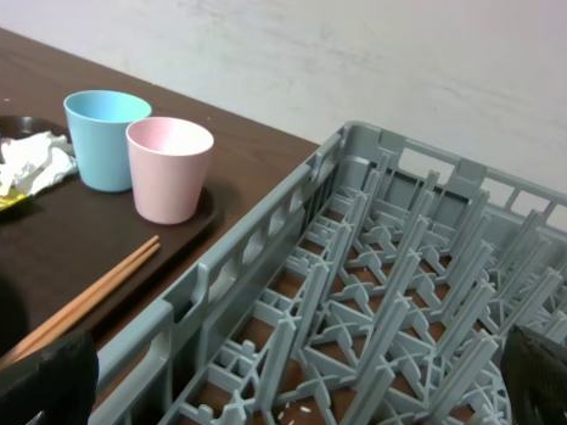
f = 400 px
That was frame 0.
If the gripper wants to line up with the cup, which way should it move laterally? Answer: Left
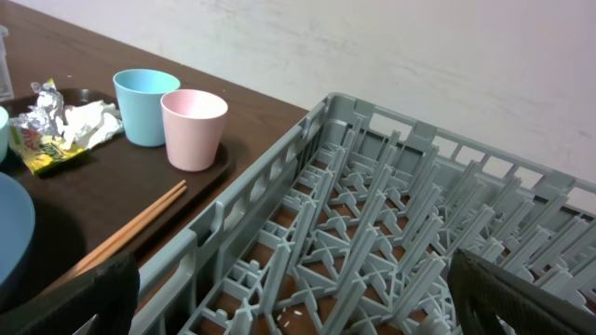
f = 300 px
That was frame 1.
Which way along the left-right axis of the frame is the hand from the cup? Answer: Right
